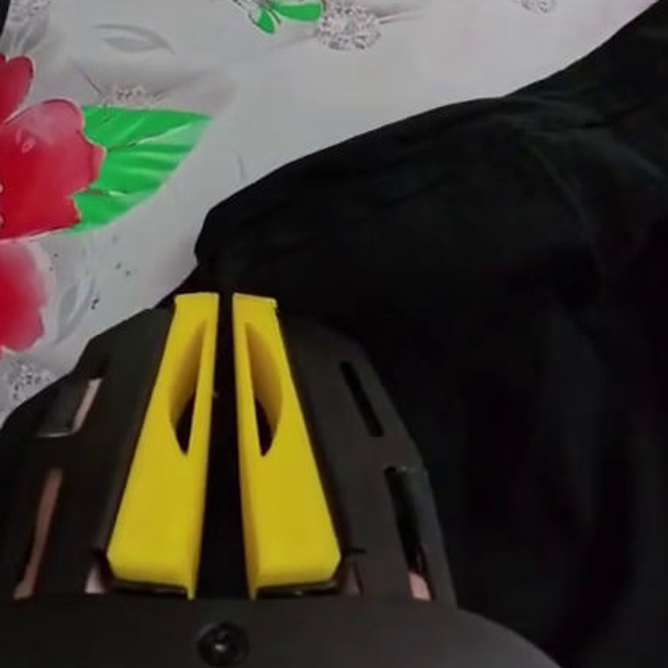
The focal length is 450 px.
The spot at (x=10, y=327) has a depth from the camera of 17.9 centimetres.
The spot at (x=47, y=8) has a depth from the camera of 18.9 centimetres.
The spot at (x=113, y=110) has a depth from the camera of 18.9 centimetres.
The spot at (x=153, y=247) has a depth from the camera of 18.8 centimetres.
The spot at (x=153, y=255) has a depth from the camera of 18.8 centimetres.
